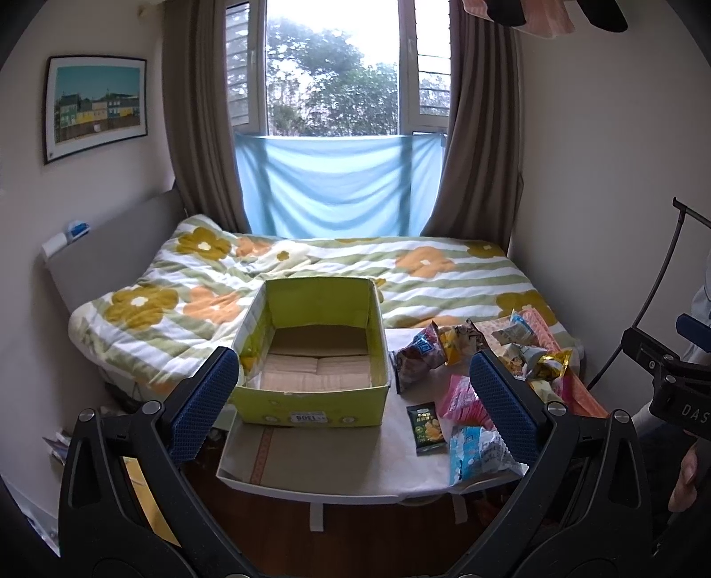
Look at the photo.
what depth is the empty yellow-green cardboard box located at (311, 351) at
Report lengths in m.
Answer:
0.536 m.
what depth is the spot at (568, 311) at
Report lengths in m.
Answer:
0.893 m.
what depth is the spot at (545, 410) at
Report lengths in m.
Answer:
0.067 m.
